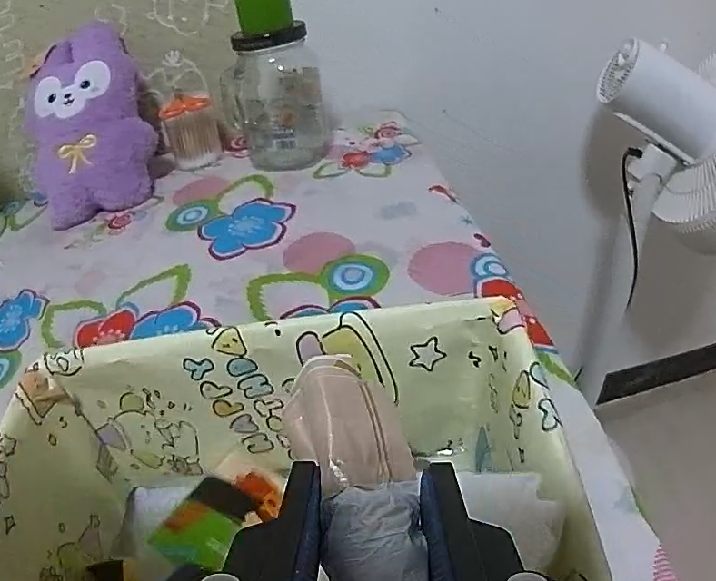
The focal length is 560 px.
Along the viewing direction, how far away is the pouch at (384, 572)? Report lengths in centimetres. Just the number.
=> 9.8
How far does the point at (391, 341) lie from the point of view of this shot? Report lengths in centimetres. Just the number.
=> 20.1
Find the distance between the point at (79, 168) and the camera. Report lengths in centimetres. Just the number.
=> 50.1
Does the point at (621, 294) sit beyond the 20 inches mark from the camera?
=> Yes.
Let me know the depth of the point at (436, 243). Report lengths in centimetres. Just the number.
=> 40.8
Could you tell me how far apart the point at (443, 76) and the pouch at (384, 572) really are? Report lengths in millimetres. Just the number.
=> 651
